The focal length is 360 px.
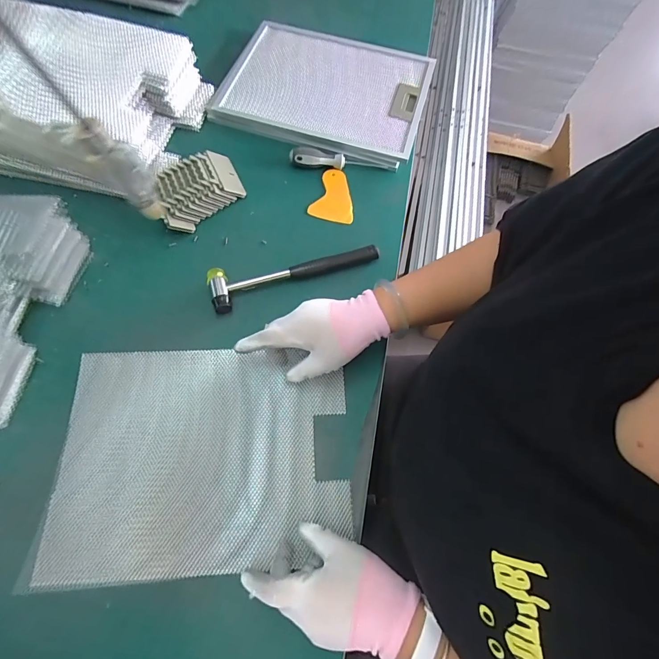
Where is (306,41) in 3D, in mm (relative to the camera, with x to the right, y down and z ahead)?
(-45, -549, 679)

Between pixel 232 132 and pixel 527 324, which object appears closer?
pixel 527 324

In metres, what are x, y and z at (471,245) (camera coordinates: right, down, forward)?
(0.174, -0.104, 0.439)

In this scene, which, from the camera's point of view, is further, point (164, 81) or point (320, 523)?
point (164, 81)

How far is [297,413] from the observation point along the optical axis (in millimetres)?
450

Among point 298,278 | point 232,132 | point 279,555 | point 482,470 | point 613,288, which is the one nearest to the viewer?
point 613,288

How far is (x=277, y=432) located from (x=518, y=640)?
0.301 metres

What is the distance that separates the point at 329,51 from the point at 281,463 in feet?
2.446

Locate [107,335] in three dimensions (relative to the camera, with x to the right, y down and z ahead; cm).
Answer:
(-30.3, 0.8, 48.5)

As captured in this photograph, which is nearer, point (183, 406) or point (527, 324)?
point (527, 324)

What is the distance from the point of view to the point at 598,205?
0.814 ft

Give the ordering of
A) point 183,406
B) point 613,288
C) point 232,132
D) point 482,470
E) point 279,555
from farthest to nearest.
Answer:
point 232,132 > point 183,406 > point 279,555 > point 482,470 > point 613,288

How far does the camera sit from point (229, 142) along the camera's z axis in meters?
0.601

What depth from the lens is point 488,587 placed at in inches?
8.91

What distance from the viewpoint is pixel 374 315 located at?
409 mm

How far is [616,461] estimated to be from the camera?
0.643 feet

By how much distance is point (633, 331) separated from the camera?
7.99 inches

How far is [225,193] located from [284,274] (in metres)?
0.163

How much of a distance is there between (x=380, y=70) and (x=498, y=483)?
2.517ft

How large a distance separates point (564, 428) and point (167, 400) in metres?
0.419

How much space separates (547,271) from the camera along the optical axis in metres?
0.278

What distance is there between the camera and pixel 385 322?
411 mm

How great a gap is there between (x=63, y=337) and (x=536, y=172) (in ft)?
4.067
